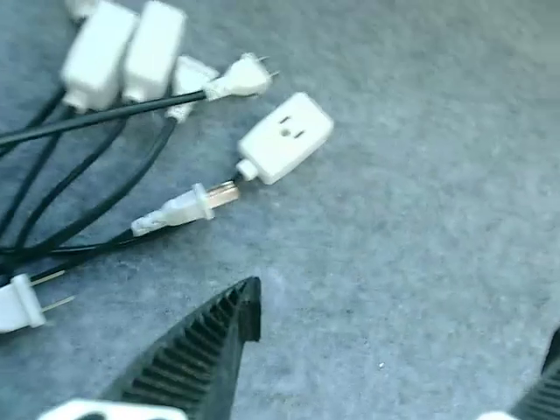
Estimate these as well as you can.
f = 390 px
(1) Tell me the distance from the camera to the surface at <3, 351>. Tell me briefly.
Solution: Roughly 17.3 centimetres from the viewpoint.
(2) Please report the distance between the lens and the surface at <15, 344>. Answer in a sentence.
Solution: Its depth is about 17.5 centimetres.
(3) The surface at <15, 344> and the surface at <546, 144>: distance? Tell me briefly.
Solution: About 33.4 centimetres.
